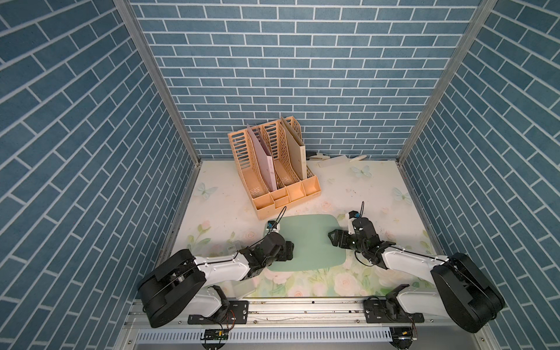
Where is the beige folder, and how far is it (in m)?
(298, 150), 0.880 m
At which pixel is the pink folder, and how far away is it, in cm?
(265, 159), 83.1 cm
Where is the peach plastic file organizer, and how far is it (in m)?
(270, 156), 0.824 m
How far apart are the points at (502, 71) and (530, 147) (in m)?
0.270
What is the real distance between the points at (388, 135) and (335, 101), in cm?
37.9
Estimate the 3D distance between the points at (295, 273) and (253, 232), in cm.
25.6
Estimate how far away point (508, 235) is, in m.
0.658
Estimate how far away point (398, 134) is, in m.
1.134
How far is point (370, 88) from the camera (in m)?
0.948
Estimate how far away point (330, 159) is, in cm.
123.4
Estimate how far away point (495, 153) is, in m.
0.697
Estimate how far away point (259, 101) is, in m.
0.993
